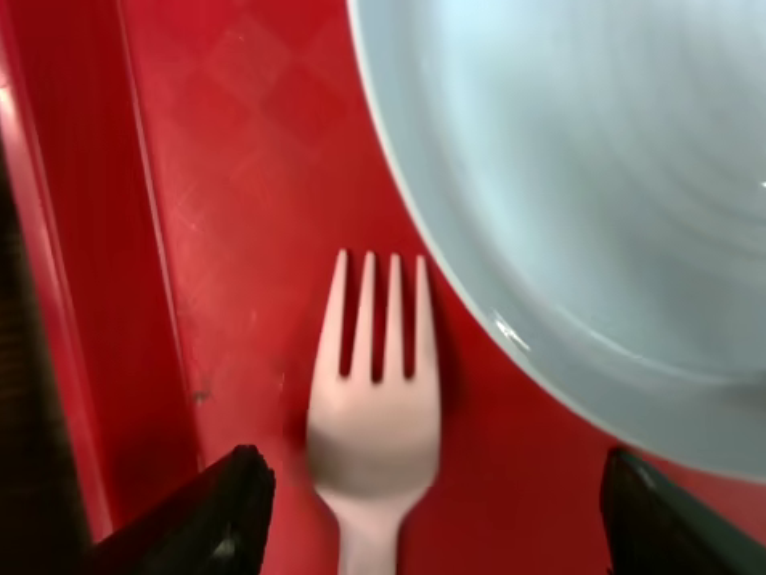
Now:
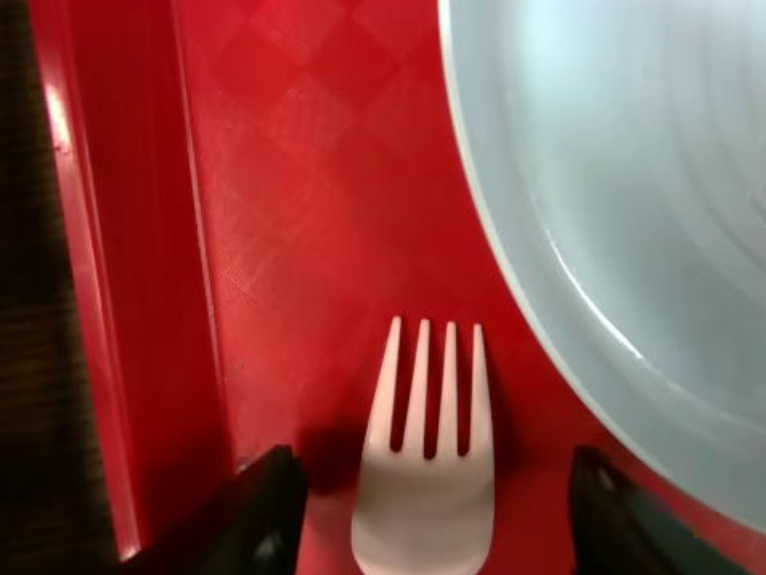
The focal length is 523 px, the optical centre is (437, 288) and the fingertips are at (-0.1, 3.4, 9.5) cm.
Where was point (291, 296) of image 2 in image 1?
[239, 231]
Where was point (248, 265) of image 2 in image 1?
[195, 202]
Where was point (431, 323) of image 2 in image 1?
[375, 255]
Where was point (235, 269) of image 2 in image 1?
[183, 206]
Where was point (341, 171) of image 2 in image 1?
[281, 112]
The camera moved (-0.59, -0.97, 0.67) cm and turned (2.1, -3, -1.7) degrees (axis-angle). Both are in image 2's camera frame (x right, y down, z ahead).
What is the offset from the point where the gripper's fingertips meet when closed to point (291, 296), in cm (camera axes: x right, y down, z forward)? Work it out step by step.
Same point in image 1: (239, 231)
Lens distortion: small
Corrected for the turn = (239, 231) rotated by (-2.1, 3, 1.7) degrees = (272, 246)
Parallax in y = 246 - 296 = -50 px
Pixels from centre = 246 - 288 = -42 px
Depth = (focal length × move down - pixels from centre × move ahead) / parallax = (523 × (-0.97) - (-42) × 0.67) / (-50) = (-507.31 - (-28.14)) / (-50) = -479.17 / (-50) = 9.6 cm
Right of the camera = (x - centre x) × depth / focal length = (291 - 437) × 9.6 / 523 = -2.7 cm
Down from the camera = (y - centre y) × depth / focal length = (296 - 288) × 9.6 / 523 = 0.1 cm
Offset = (right, down, depth) - fingertips = (-2.7, 0.1, 9.6) - (-0.1, 3.4, 9.5) = (-2.6, -3.3, 0.1) cm
Between the fingers? no
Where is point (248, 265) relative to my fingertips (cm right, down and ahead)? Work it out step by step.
Same point in image 1: (195, 202)
Lens distortion: small
Corrected for the turn = (195, 202) rotated by (-2.1, 3, 1.7) degrees = (231, 217)
Parallax in y = 217 - 265 = -48 px
Pixels from centre = 217 - 288 = -71 px
Depth = (focal length × move down - pixels from centre × move ahead) / parallax = (523 × (-0.97) - (-71) × 0.67) / (-48) = (-507.31 - (-47.57)) / (-48) = -459.74 / (-48) = 9.6 cm
Right of the camera = (x - centre x) × depth / focal length = (248 - 437) × 9.6 / 523 = -3.5 cm
Down from the camera = (y - centre y) × depth / focal length = (265 - 288) × 9.6 / 523 = -0.4 cm
Offset = (right, down, depth) - fingertips = (-3.5, -0.4, 9.6) - (-0.1, 3.4, 9.5) = (-3.4, -3.8, 0.1) cm
Between the fingers? no
